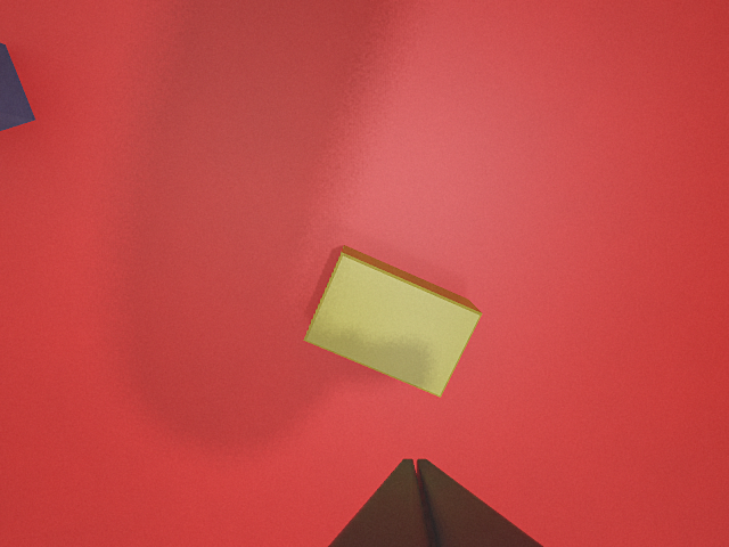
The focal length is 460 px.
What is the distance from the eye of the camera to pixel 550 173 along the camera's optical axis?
252 millimetres

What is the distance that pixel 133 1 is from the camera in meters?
0.235

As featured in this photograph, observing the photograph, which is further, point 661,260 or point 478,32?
point 661,260

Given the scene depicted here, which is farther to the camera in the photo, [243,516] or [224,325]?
[243,516]

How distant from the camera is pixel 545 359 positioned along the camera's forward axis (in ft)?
0.886

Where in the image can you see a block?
[392, 321]

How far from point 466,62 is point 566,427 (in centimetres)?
21.6

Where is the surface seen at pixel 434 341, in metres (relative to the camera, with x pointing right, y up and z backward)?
(0.035, -0.034, -0.232)

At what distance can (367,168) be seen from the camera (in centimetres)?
25.0

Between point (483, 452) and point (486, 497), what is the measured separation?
0.098 feet

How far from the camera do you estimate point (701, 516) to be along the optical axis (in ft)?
0.947

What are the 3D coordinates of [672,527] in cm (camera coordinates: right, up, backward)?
(19.2, -15.8, -29.0)

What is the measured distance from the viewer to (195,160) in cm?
24.9

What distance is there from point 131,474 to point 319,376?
0.131 metres

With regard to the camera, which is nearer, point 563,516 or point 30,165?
point 30,165

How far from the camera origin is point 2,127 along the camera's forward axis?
0.789ft

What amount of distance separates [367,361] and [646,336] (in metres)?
0.165

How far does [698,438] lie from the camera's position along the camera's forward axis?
0.279 metres
